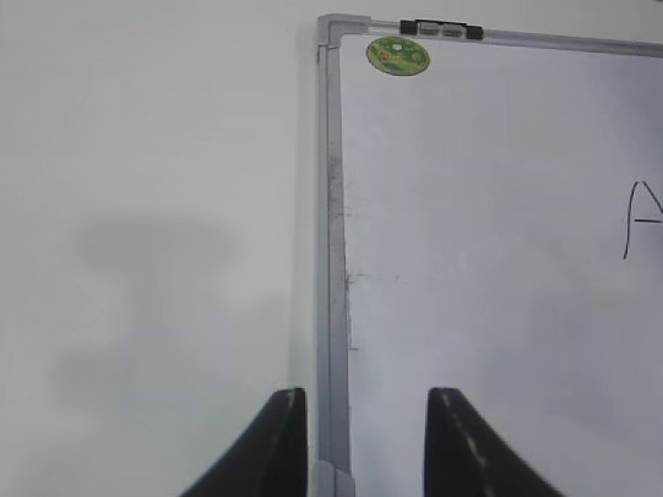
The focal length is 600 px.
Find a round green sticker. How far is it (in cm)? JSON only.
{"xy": [397, 55], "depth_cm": 47.8}
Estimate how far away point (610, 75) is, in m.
0.493
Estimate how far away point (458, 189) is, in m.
0.401
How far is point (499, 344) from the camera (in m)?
0.333
